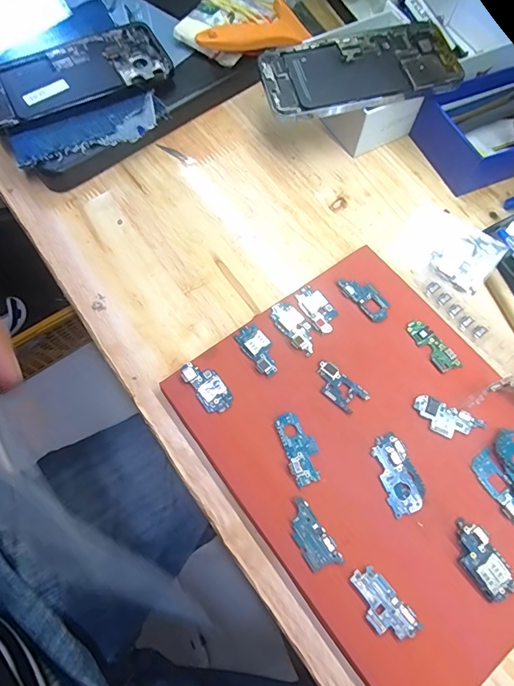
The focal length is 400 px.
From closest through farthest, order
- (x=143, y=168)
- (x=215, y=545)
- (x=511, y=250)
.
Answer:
(x=511, y=250) < (x=143, y=168) < (x=215, y=545)

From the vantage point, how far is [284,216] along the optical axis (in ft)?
1.102

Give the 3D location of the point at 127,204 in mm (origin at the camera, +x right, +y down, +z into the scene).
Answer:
(-107, -114, 332)

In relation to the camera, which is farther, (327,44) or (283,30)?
(283,30)

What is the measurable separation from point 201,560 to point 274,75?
812mm

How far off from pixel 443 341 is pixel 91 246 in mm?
276

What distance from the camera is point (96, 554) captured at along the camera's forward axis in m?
0.367

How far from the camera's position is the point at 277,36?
1.217ft

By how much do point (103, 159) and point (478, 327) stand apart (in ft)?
1.079

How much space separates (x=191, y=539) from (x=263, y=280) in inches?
10.11

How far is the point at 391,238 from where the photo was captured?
32.8cm

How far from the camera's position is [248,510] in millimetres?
247

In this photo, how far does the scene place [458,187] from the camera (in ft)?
1.131

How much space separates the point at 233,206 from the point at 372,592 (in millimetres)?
292

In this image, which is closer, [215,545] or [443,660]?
[443,660]

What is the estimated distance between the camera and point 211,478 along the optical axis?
25.6 cm

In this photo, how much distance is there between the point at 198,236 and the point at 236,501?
202 mm

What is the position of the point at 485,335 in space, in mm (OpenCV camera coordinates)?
(170, -6, 298)

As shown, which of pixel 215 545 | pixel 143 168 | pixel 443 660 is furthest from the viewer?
pixel 215 545

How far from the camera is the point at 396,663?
0.220m

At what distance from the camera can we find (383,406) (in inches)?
10.70

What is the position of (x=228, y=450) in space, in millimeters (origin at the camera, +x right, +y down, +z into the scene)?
(-18, 68, 257)

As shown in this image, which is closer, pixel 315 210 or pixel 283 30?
pixel 315 210
